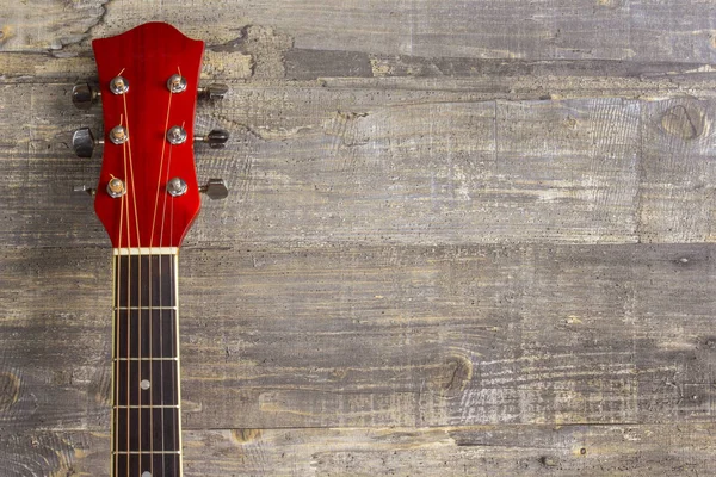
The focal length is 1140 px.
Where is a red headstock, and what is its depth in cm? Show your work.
Pixel: (144, 135)
Endpoints: (144, 245), (149, 23)
Span in pixels = sqrt((149 - 144)^2 + (245 - 23)^2) = 222 px
Physical span: about 15.3 cm
Depth = focal length * physical span / span in pixels = 1140 * 15.3 / 222 = 78.6 cm
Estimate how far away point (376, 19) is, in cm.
87.2
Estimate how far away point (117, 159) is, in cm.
78.4
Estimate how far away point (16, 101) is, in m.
0.86
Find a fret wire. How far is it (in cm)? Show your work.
Pixel: (146, 452)
Endpoints: (112, 452), (180, 452)
Span in pixels = 180 - 112 = 68 px
Physical span: about 4.7 cm
Depth = focal length * physical span / span in pixels = 1140 * 4.7 / 68 = 78.8 cm
